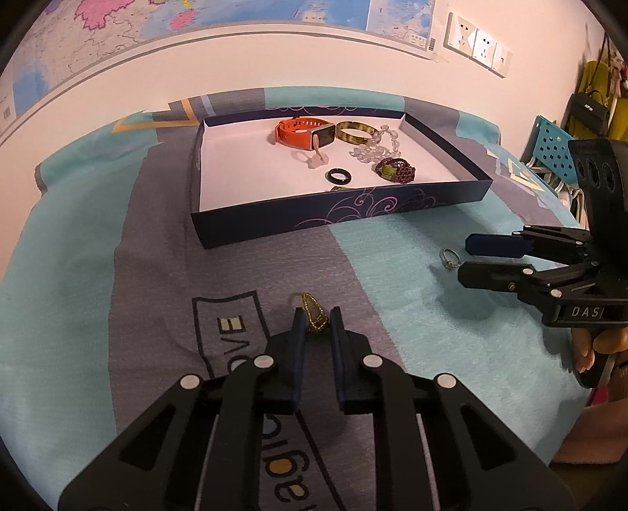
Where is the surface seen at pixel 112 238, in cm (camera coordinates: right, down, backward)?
(-17.0, -1.3, -14.9)

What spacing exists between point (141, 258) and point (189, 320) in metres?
0.067

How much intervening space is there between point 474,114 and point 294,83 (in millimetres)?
460

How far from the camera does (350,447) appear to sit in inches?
3.43

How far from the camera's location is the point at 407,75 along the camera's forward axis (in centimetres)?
33.6

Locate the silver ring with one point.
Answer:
(450, 258)

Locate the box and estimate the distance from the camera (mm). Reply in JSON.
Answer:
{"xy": [342, 214], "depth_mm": 175}

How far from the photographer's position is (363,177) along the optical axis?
224mm

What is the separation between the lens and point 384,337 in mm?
128

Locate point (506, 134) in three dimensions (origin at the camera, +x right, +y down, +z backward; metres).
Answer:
(0.603, -0.377, -0.511)

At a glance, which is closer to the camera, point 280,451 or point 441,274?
point 280,451

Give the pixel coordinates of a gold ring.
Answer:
(314, 317)

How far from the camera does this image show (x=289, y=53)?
265mm

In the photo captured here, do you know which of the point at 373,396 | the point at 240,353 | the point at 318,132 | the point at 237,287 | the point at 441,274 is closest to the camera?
the point at 373,396

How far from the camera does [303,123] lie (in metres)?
0.276

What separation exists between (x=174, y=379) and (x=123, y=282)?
81 millimetres

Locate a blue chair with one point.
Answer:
(554, 147)

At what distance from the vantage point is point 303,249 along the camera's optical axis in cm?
16.2

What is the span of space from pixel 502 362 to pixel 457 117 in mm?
520

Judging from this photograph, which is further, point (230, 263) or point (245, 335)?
point (230, 263)

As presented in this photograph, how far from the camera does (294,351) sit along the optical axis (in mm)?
87
